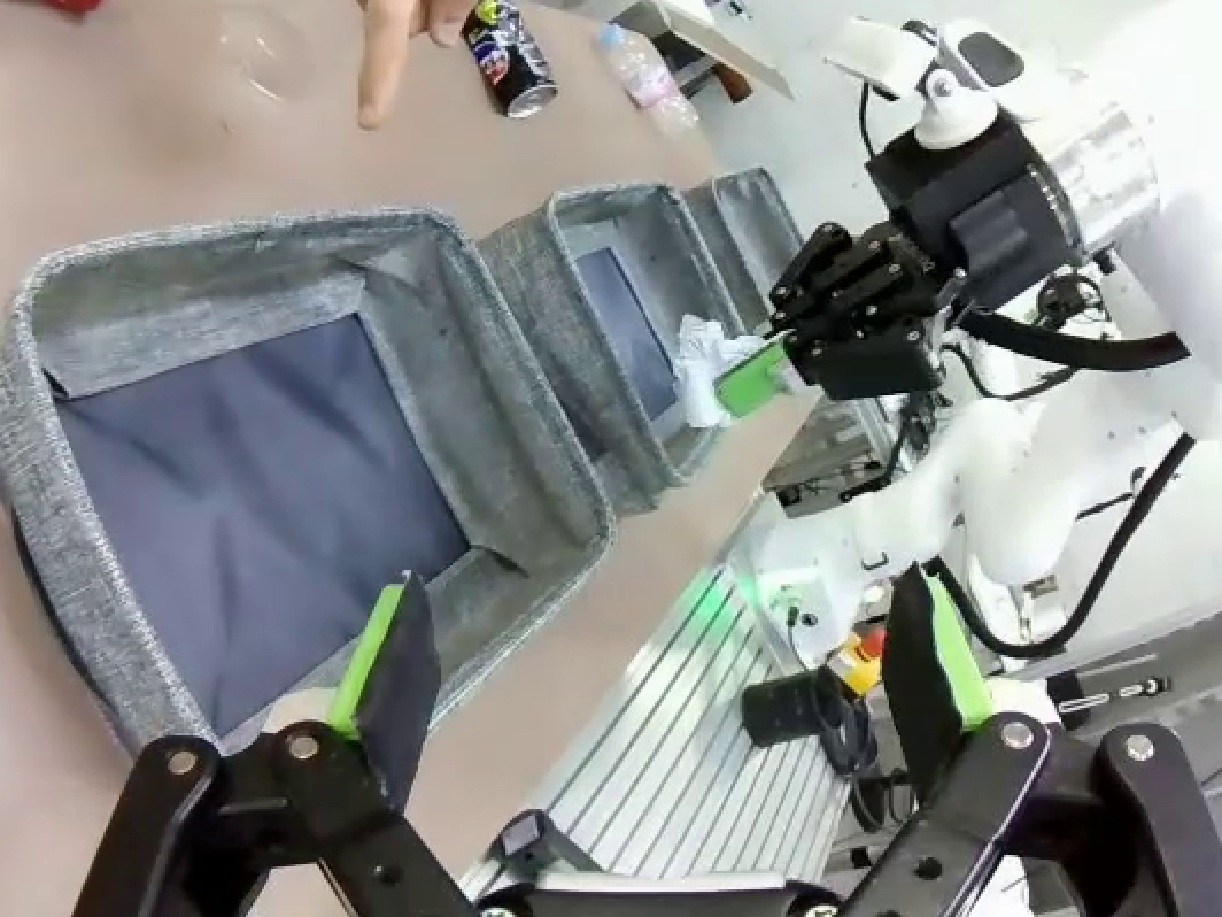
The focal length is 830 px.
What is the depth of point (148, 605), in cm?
30.2
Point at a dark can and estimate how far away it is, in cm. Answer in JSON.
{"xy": [506, 51], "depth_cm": 71.6}
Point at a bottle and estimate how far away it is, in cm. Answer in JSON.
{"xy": [639, 67], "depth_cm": 99.5}
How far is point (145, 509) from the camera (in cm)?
31.8
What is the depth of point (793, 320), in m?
0.396
